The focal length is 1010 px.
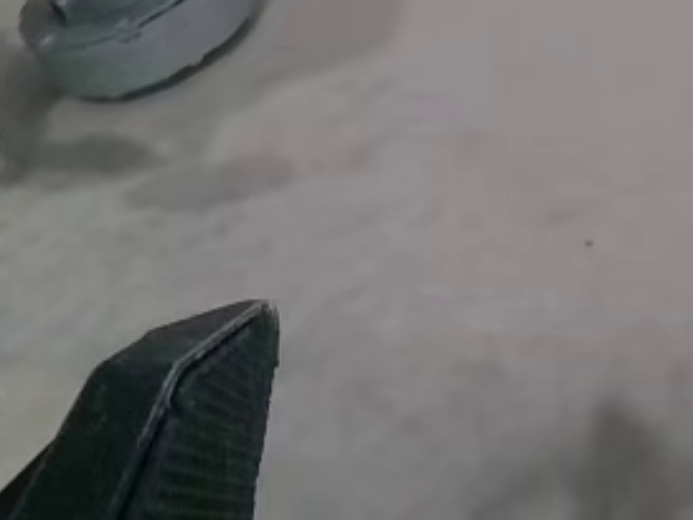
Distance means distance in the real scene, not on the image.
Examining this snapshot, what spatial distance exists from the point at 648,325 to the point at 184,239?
14.5 centimetres

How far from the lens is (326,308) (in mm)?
266

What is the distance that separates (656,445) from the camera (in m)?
0.20

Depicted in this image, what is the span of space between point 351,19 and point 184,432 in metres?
0.31

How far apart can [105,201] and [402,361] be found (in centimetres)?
13.9

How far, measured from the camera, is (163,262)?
0.30 meters

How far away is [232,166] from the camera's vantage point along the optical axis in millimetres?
326

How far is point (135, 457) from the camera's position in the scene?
7.1cm

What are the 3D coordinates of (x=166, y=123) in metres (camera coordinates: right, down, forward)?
(-0.062, -0.048, 0.362)

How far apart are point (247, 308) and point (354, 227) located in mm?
186

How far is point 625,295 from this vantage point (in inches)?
9.07

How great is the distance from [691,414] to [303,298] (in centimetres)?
11.1

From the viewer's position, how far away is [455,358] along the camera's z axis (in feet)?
0.78

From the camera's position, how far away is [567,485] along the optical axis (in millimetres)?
200

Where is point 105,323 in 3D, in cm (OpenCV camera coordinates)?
(-6.7, 1.8, 29.2)

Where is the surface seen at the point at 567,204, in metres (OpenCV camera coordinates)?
(0.058, -0.015, 0.260)

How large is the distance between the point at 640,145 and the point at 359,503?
124 millimetres

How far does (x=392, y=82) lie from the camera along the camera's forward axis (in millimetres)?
329
